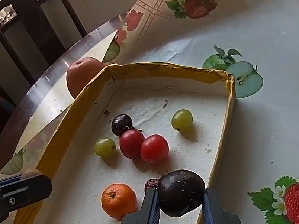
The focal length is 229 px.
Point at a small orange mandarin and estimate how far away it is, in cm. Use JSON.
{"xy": [119, 200], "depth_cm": 20.1}
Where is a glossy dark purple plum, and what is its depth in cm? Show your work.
Position in the image: (181, 193)
Opposite edges: (158, 195), (204, 190)
Apparent size = sqrt((204 - 158)**2 + (195 - 190)**2) = 46 px
Physical size ~ 2.4 cm
Depth = focal length * physical size / apparent size = 229 * 2.4 / 46 = 11.9 cm
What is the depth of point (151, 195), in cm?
11.0
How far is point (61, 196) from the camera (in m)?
0.24
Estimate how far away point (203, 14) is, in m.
0.36
